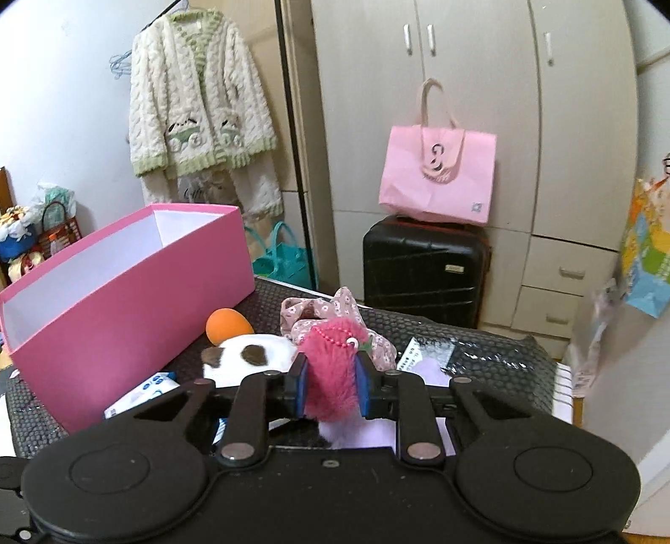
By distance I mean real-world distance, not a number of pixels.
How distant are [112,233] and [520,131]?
992 millimetres

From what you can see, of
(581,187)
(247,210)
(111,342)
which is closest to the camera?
(111,342)

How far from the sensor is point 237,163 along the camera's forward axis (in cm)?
109.6

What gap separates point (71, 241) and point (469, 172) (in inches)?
57.09

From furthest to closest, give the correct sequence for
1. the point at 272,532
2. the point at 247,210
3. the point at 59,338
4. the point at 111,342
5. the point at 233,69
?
the point at 247,210 → the point at 233,69 → the point at 111,342 → the point at 59,338 → the point at 272,532

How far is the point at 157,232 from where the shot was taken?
0.447 meters

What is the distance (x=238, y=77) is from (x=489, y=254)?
1.066m

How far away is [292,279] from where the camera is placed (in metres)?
1.135

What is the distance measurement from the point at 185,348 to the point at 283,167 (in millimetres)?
1117

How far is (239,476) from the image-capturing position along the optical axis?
0.048 meters

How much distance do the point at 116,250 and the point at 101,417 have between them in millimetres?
267

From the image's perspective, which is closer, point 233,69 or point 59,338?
point 59,338

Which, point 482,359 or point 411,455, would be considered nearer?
point 411,455

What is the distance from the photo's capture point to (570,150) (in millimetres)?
679

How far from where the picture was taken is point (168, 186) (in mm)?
981

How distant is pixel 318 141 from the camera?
4.180ft

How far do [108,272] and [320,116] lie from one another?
0.931m

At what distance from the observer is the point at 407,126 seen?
0.885 metres

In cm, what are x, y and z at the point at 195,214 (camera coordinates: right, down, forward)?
(-18.5, -7.8, 38.7)

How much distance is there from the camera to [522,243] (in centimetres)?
88.2

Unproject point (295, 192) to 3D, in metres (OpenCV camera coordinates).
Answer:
(-0.170, -0.344, 1.333)

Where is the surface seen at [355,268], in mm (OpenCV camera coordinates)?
(80, -12, 1223)

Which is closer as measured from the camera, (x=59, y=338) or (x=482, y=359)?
(x=59, y=338)
